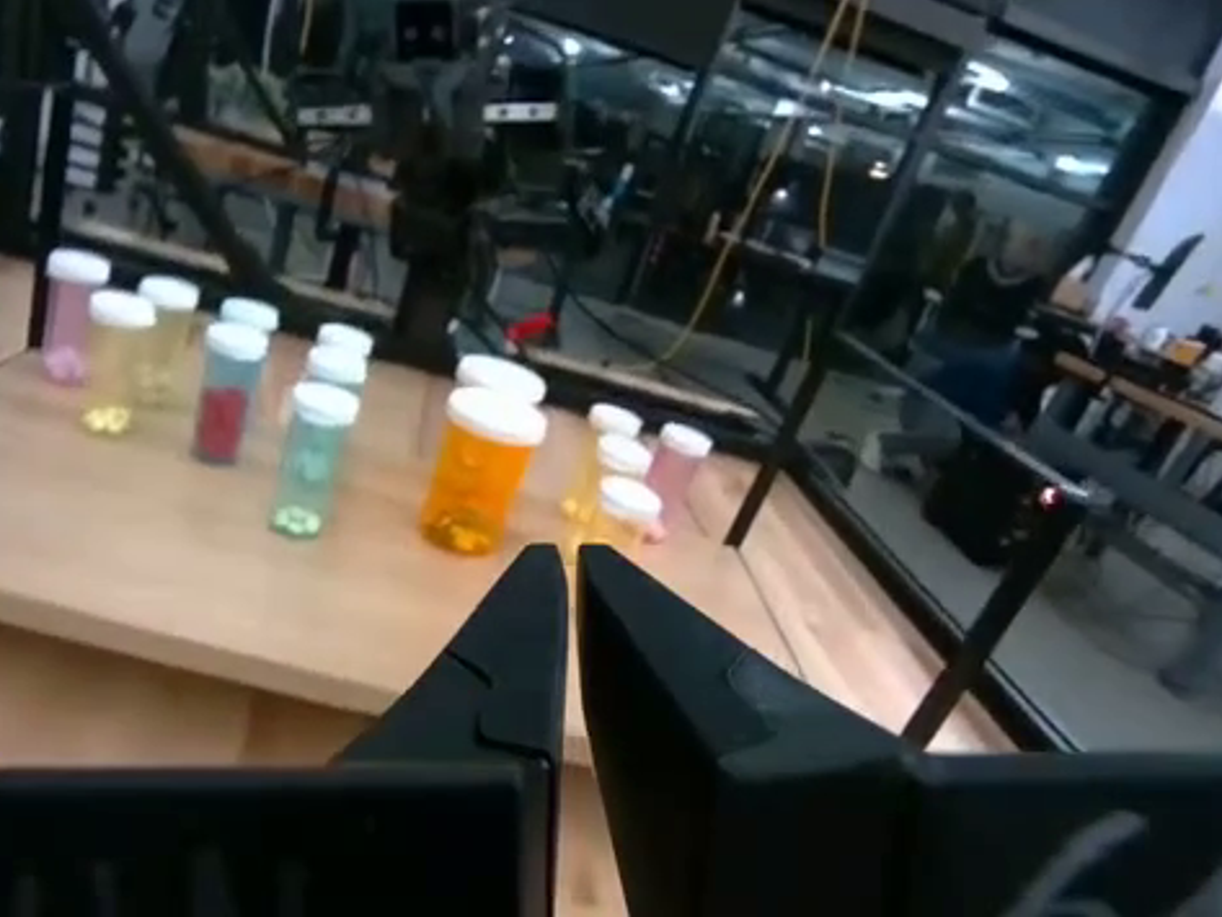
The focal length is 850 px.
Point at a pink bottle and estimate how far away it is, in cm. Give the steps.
Position in the image: (76, 269)
Opposite edges: (71, 384), (79, 252)
Apparent span = sqrt((79 - 71)**2 + (384 - 252)**2) = 132 px
Actual span ~ 6.6 cm
Distance from the camera = focal length * actual span / apparent span = 850 * 6.6 / 132 = 42.5 cm
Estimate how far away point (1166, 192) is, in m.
3.37
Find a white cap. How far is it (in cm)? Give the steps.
Position in the image: (494, 373)
Opposite edges: (459, 366), (547, 389)
Apparent span = sqrt((547 - 459)**2 + (389 - 366)**2) = 91 px
Actual span ~ 4.8 cm
Distance from the camera = focal length * actual span / apparent span = 850 * 4.8 / 91 = 44.8 cm
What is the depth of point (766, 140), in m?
3.81
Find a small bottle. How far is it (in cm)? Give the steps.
Position in the image: (236, 347)
Opposite edges: (207, 462), (240, 326)
Apparent span = sqrt((240 - 207)**2 + (462 - 326)**2) = 140 px
Actual span ~ 6.7 cm
Distance from the camera = focal length * actual span / apparent span = 850 * 6.7 / 140 = 40.7 cm
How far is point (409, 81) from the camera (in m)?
0.56
